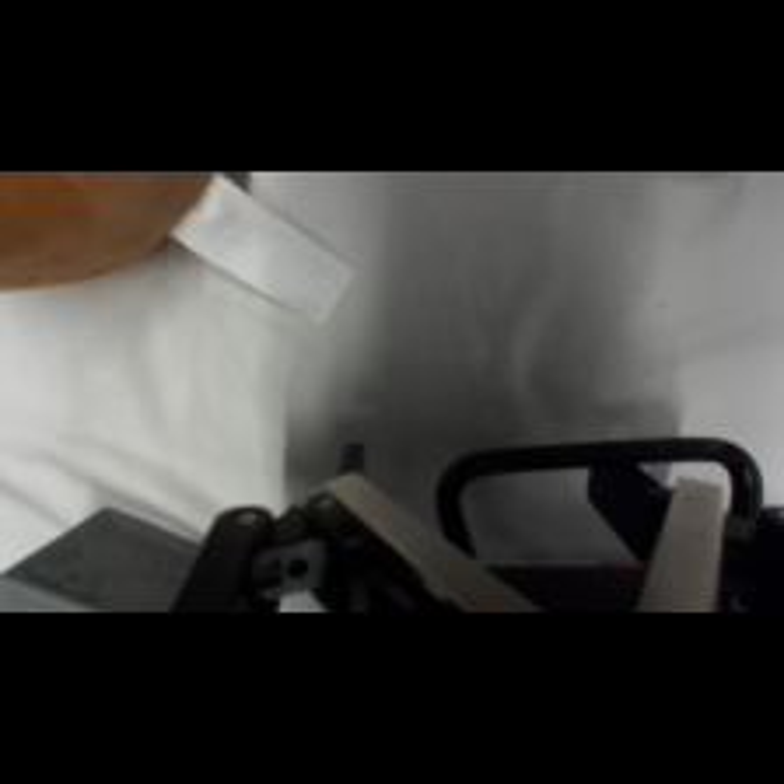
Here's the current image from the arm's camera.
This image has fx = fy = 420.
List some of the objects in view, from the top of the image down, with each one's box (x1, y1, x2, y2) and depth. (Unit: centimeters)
1. orange round object: [0, 172, 214, 290]; 10.6 cm
2. white rectangular block: [172, 175, 354, 322]; 14.5 cm
3. gray box: [0, 511, 200, 612]; 15.3 cm

